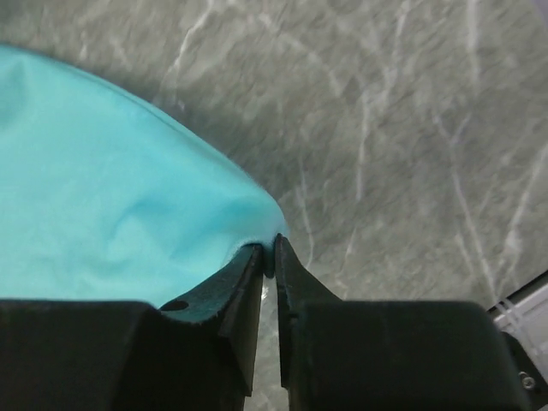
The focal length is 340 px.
(1) Is pixel <384, 26> less than 16 cm out from the lens?
Solution: no
(2) Checking: how far is pixel <293, 152> from my camera right now? A rough figure will do.
Solution: 26 cm
(3) i need the depth for pixel <318, 241>
A rough figure will do.
Solution: 27 cm
